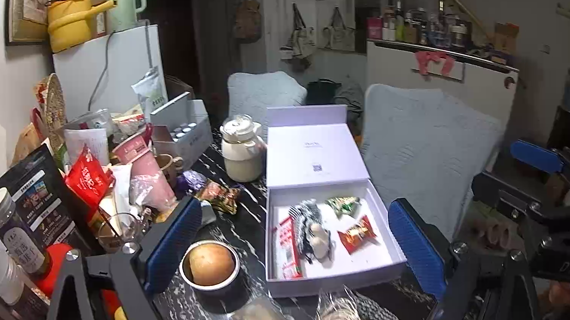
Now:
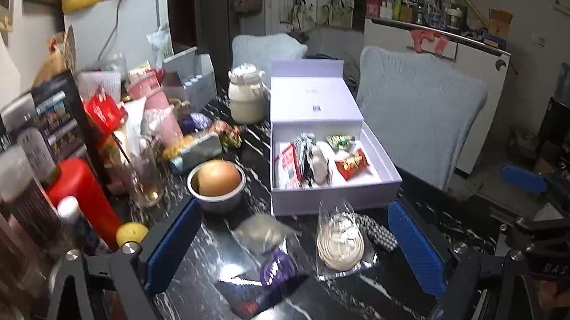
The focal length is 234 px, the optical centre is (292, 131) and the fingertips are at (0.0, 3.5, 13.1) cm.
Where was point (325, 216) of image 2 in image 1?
[325, 303]
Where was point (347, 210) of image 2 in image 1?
[347, 295]
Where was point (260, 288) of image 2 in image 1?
out of view
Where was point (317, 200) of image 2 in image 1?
[316, 286]
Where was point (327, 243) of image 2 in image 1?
out of view
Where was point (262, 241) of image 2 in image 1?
out of view
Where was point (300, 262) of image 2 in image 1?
out of view
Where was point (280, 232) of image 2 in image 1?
out of view
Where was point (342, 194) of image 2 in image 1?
[343, 280]
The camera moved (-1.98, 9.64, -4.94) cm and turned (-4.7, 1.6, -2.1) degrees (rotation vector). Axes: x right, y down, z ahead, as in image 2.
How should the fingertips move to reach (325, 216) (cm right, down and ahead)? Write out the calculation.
In image 1: (325, 303)
Lens distortion: too large to triangulate
Depth by eye: about 33.6 cm
Right of the camera: about 5.0 cm
Down from the camera: about 13.0 cm
From the fingertips = (right, down, depth) - fingertips = (5.0, 13.0, 33.6) - (0.0, 3.5, 13.1) = (5.0, 9.5, 20.5) cm
Between the fingers? no
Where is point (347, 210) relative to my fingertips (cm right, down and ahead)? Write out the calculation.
In image 1: (347, 295)
Lens distortion: too large to triangulate
Depth by eye: about 33.6 cm
Right of the camera: about 8.3 cm
Down from the camera: about 12.1 cm
From the fingertips = (right, down, depth) - fingertips = (8.3, 12.1, 33.6) - (0.0, 3.5, 13.1) = (8.3, 8.6, 20.5) cm
Between the fingers? no
